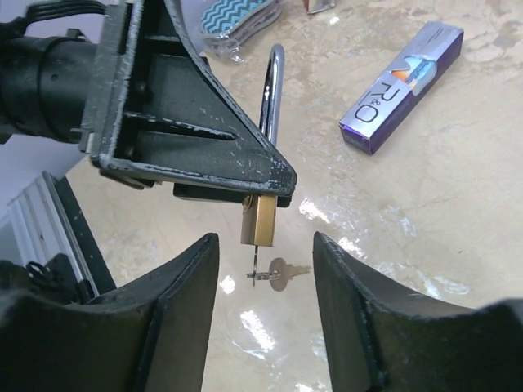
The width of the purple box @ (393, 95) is 2.3 in.
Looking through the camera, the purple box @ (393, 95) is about 15.2 in away.
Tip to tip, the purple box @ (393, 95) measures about 7.5 in.
